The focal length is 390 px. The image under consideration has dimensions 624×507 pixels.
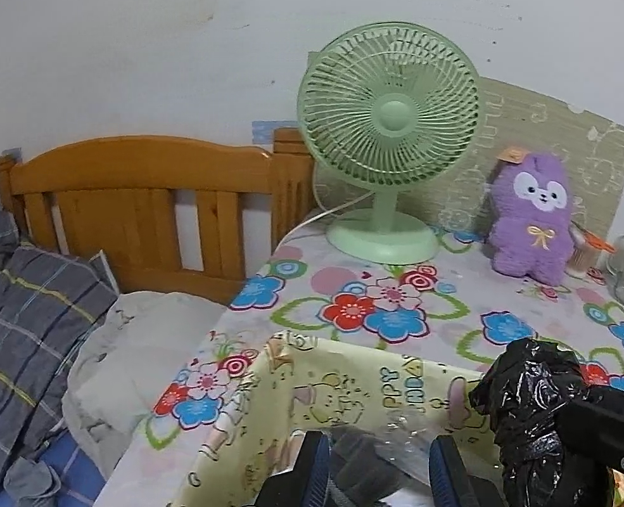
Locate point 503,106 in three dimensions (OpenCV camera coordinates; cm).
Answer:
(30.2, -26.5, 56.9)

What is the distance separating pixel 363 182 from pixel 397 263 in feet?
0.433

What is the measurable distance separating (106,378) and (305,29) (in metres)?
0.614

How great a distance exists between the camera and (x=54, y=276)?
746 millimetres

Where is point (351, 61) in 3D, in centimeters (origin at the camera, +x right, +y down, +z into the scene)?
(3.5, -21.9, 40.3)

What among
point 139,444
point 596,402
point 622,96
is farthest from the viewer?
point 622,96

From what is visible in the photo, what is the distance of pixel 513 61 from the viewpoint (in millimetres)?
530

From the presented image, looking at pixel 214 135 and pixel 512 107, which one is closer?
pixel 512 107

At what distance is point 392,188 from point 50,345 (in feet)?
2.219

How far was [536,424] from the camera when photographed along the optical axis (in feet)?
0.408

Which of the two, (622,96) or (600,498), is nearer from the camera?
(600,498)

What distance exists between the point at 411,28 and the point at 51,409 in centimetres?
82.4

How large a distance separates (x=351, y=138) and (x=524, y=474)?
39.1cm

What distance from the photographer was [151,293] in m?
0.639

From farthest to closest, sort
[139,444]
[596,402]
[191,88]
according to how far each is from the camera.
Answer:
1. [191,88]
2. [139,444]
3. [596,402]

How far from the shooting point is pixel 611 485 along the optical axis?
0.310 ft

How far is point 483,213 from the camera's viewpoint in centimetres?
65.5

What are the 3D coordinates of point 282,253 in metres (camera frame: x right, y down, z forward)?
(-0.042, -0.001, 0.555)

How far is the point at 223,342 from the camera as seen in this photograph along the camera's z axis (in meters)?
0.382

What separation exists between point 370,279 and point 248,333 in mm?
184

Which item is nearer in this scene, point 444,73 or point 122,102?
point 444,73

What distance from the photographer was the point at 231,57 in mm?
653

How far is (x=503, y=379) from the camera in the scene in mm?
147
